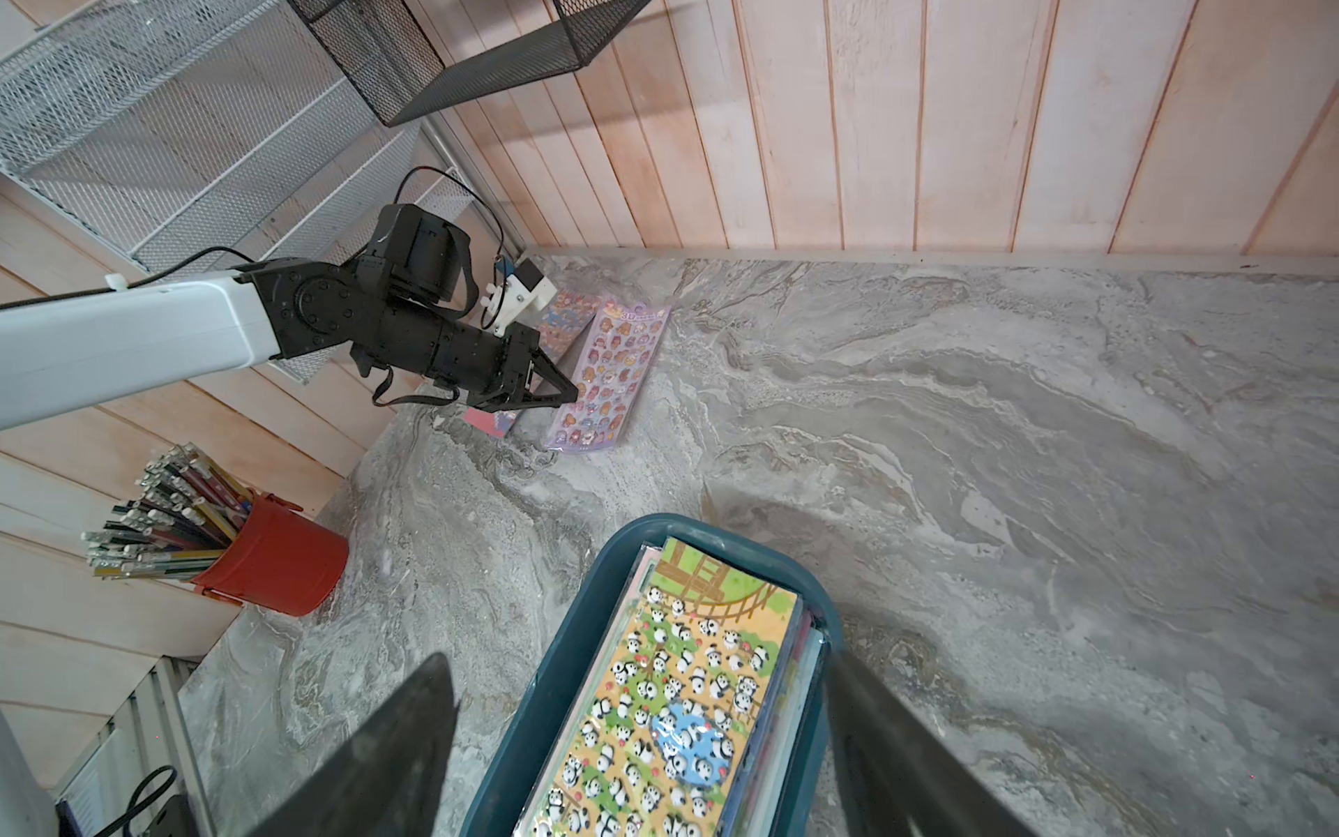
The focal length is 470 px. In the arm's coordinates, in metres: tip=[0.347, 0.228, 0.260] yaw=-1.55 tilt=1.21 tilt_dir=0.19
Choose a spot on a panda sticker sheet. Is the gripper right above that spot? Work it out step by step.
Panda sticker sheet: pixel (644, 771)
Going straight down, the gripper lands at: (805, 777)
Offset right in the picture ≈ -0.090 m
Offset up in the picture ≈ 0.006 m
Picture right, in the arm's axes = (cos(yaw), sin(yaw)) = (cos(-1.55), sin(-1.55)) = (0.021, -1.000)
Picture up, in the arm's axes = (-sin(yaw), cos(yaw)) = (1.000, 0.021)
Move = offset right * picture right + offset up * picture up = -0.090 * (0.021, -1.000) + 0.006 * (1.000, 0.021) = (0.004, 0.090) m
New position = tip + move = (0.347, 0.228) + (0.004, 0.090) = (0.351, 0.318) m
Distance to move = sqrt(0.004^2 + 0.090^2) = 0.090 m
Lined up (within 0.02 m)? 0.090 >= 0.02, so no
